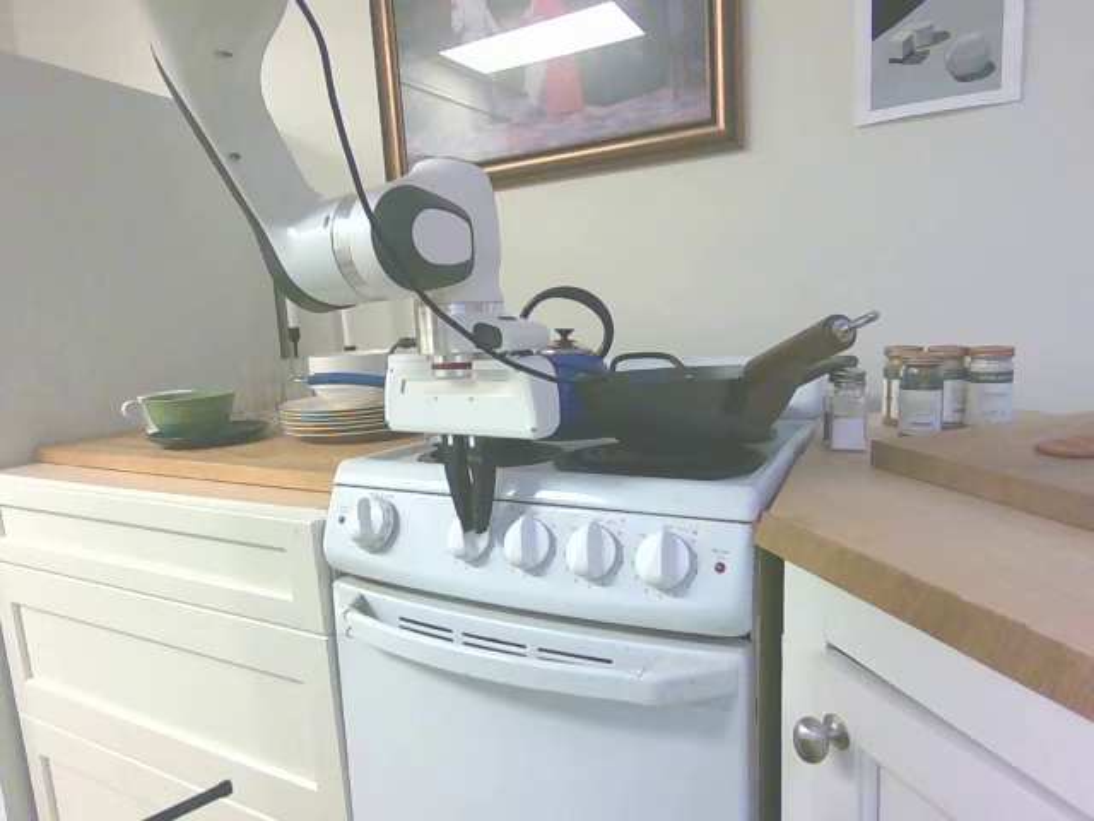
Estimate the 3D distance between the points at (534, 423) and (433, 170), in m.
0.239
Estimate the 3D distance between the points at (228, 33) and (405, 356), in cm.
32.6
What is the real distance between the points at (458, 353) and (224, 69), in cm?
27.5
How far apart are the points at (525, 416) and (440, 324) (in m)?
0.115
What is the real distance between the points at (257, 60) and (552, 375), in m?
0.337
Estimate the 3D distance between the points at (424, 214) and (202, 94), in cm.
17.6
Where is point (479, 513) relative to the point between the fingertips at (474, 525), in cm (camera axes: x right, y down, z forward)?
0.6, -1.4, -1.3
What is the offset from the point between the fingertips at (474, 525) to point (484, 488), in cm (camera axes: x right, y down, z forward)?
1.2, -3.9, -1.4
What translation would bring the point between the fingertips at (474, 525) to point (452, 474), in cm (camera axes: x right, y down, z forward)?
-2.1, -5.2, -0.5
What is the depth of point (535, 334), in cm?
61.2
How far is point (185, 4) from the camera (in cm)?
42.2
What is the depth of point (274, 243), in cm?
58.1
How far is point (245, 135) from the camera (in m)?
0.538
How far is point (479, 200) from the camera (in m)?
0.616
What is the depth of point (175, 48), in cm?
45.8
